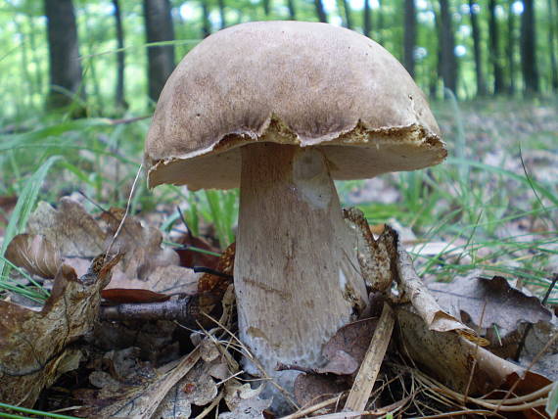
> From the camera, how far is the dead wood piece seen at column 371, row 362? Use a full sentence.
The image puts the dead wood piece seen at column 371, row 362 at a depth of 0.249 m.
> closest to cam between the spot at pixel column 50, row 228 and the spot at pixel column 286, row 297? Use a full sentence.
Of the spot at pixel column 50, row 228 and the spot at pixel column 286, row 297, the lower depth value goes to the spot at pixel column 286, row 297.
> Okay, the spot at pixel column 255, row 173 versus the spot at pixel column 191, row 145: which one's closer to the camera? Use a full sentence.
The nearer to the camera, of the spot at pixel column 255, row 173 and the spot at pixel column 191, row 145, is the spot at pixel column 191, row 145.
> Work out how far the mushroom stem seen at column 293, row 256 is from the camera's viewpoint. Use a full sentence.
Looking through the camera, the mushroom stem seen at column 293, row 256 is about 0.263 m away.
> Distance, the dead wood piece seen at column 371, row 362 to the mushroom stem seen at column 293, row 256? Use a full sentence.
A string stretched from the dead wood piece seen at column 371, row 362 to the mushroom stem seen at column 293, row 256 would measure 0.050 m.
